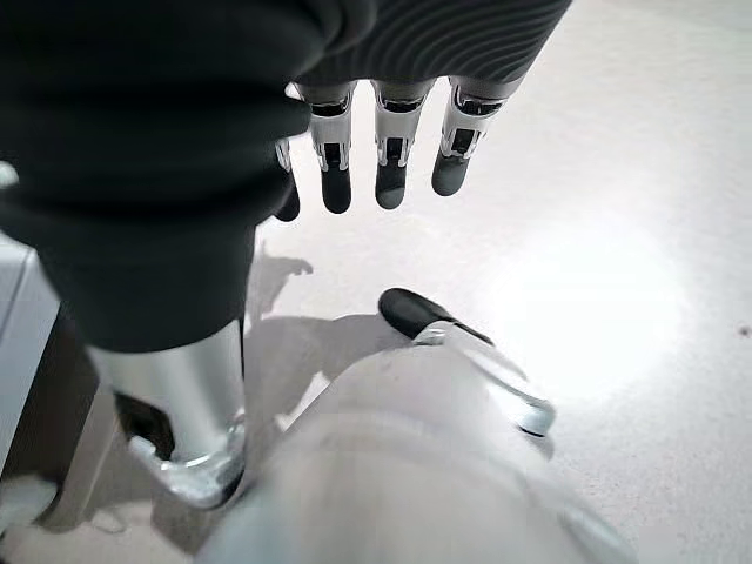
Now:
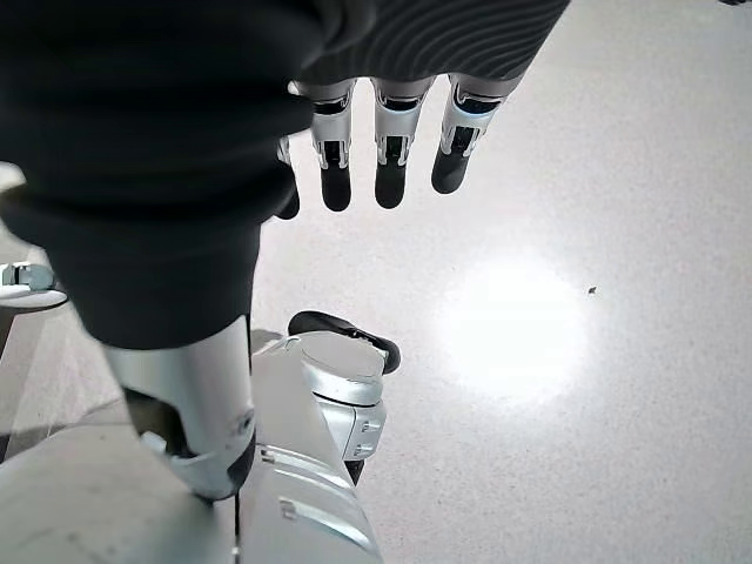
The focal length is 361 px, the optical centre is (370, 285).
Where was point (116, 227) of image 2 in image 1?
on the gripper
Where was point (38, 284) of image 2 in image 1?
hidden
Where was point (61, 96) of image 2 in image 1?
on the gripper
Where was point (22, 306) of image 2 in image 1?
hidden
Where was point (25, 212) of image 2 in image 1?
on the gripper
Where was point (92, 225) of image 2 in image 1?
on the gripper
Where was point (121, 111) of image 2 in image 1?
on the gripper
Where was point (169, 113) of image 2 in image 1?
on the gripper
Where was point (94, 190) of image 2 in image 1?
on the gripper
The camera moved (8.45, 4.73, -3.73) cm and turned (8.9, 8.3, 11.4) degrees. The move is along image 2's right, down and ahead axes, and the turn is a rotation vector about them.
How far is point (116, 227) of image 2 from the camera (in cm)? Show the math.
In image 1: it moves with the camera, so can't triangulate
Depth by eye ~ 4.5 cm
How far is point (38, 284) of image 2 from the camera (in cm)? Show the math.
In image 1: hidden, so can't triangulate
Depth by eye ~ 62.1 cm
